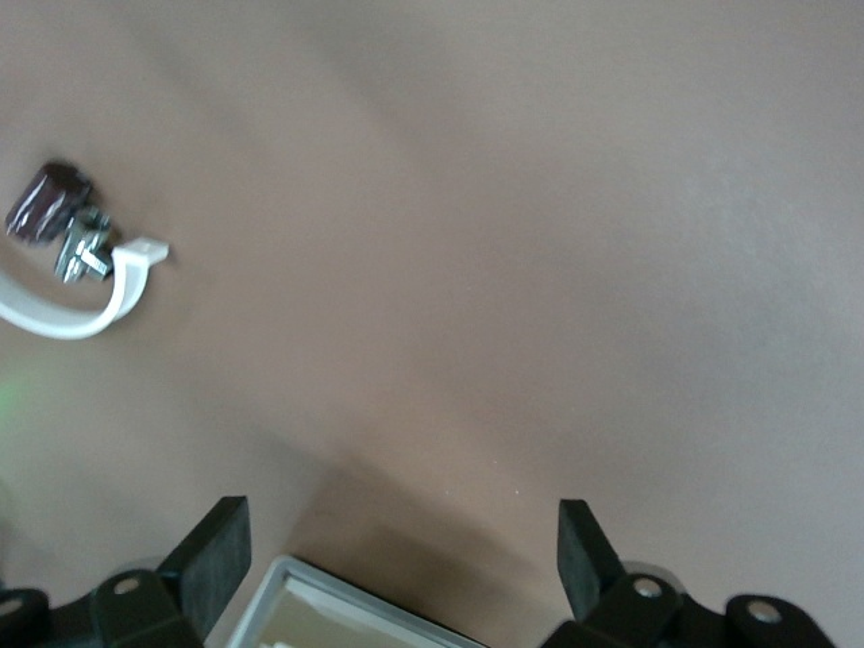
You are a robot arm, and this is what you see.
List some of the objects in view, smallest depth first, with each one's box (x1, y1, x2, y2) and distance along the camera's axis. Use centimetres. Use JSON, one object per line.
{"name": "white curved plastic strip", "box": [0, 238, 169, 340], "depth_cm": 35.1}
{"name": "metal connector", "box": [54, 205, 113, 284], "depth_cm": 36.0}

